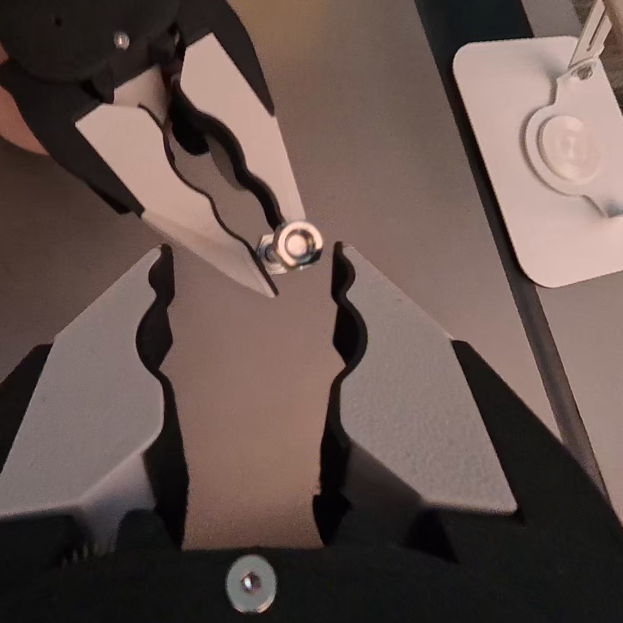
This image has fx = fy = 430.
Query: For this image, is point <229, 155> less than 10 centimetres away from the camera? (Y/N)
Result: N
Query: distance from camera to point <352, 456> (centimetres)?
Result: 7.3 centimetres
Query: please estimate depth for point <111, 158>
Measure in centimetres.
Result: 15.0 centimetres
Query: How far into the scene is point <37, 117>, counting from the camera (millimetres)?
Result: 140 millimetres
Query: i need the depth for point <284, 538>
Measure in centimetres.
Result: 28.5 centimetres
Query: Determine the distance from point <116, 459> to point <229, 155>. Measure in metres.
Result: 0.145 metres
